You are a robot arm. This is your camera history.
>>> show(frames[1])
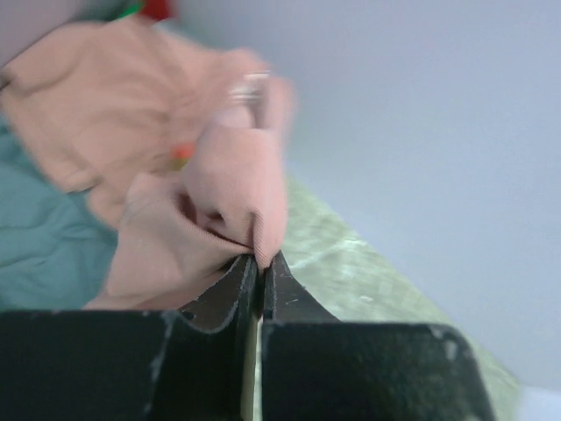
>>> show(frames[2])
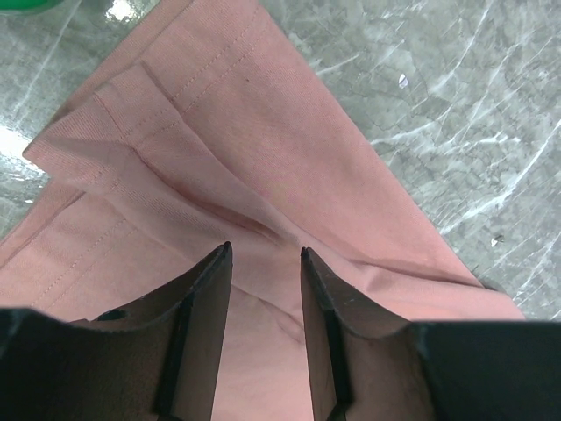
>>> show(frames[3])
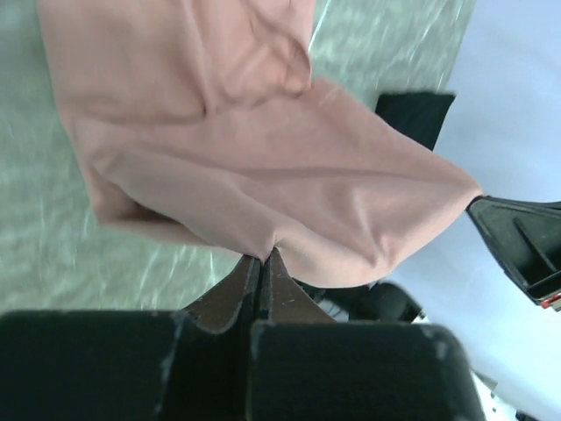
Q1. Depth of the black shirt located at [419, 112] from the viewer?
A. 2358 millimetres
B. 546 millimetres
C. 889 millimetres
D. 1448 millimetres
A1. B

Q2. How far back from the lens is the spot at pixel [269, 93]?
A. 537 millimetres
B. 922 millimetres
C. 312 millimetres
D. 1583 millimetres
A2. C

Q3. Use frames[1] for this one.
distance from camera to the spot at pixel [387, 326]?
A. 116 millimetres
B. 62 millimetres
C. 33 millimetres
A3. C

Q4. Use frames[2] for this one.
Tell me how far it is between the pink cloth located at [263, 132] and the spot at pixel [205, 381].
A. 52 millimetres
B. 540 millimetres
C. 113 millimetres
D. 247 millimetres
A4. C

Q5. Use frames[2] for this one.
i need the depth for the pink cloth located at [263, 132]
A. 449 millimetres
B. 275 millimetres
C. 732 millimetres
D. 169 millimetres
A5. D

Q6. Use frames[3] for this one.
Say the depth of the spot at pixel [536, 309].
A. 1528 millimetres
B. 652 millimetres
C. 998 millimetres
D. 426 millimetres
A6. B

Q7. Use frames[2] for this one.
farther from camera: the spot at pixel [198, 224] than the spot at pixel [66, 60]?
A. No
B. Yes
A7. B

